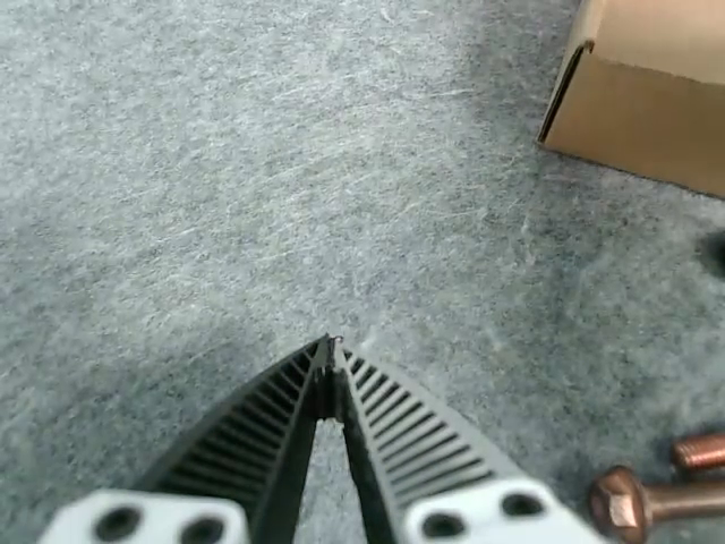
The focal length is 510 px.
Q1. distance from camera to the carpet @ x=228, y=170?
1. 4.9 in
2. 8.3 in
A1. 2

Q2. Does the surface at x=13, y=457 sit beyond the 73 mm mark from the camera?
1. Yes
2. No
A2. 1

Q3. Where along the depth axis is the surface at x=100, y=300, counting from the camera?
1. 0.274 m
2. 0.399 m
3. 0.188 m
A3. 3

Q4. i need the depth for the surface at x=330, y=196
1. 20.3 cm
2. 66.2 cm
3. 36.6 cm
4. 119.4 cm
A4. 1

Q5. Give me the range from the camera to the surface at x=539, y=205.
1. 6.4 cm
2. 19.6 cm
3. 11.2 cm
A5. 2

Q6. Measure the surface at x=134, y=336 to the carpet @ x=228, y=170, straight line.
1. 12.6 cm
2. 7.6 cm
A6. 2

